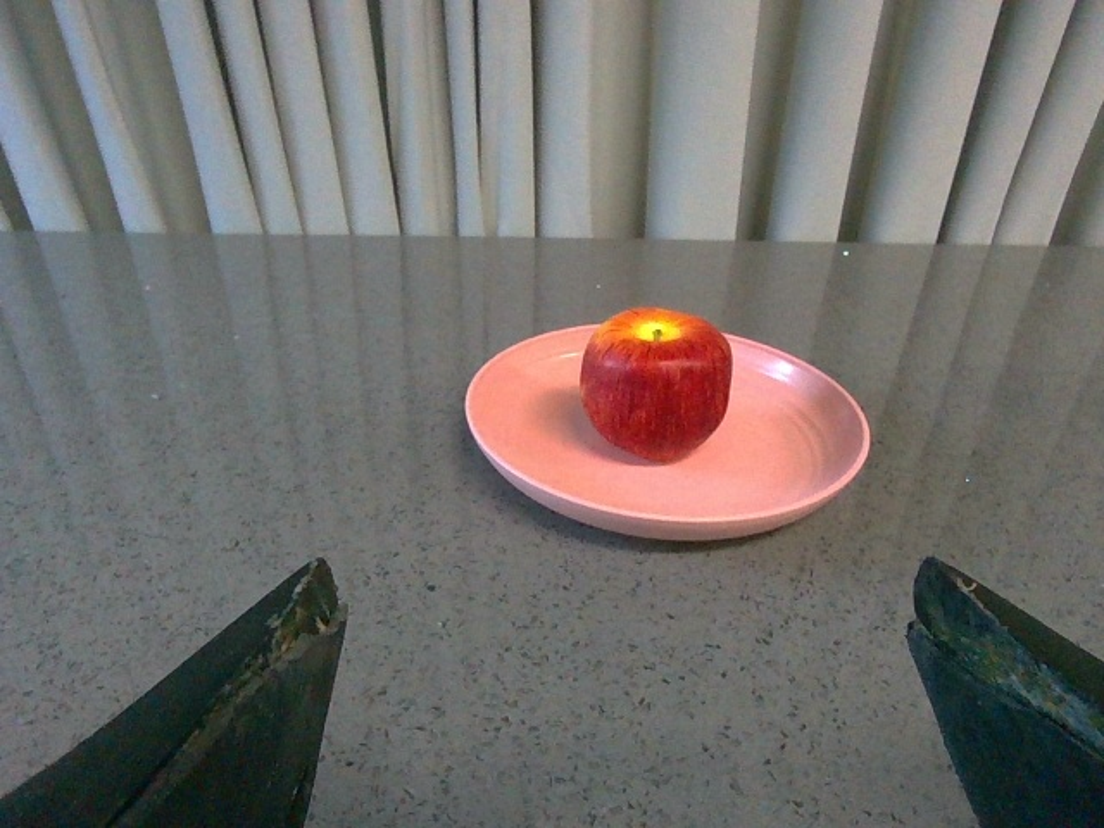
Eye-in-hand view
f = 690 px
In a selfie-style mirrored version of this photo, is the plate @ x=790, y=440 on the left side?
Yes.

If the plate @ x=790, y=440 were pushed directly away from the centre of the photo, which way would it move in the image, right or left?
Right.

